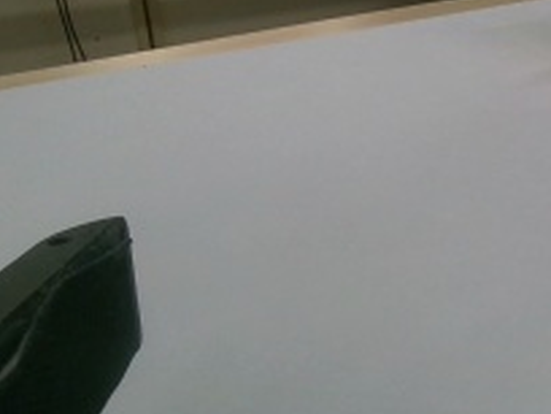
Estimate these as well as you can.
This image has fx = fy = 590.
camera range to pixel x=222, y=96: 398 mm
pixel x=236, y=171 depth from viewpoint: 318 mm
pixel x=501, y=60 depth (from camera): 437 mm
estimated depth of pixel x=287, y=4: 1637 mm
deeper object, pixel x=190, y=39 vs pixel x=74, y=372: pixel x=190, y=39
pixel x=225, y=401 camera range: 197 mm
Distance (pixel x=74, y=372, pixel x=287, y=4): 1666 mm
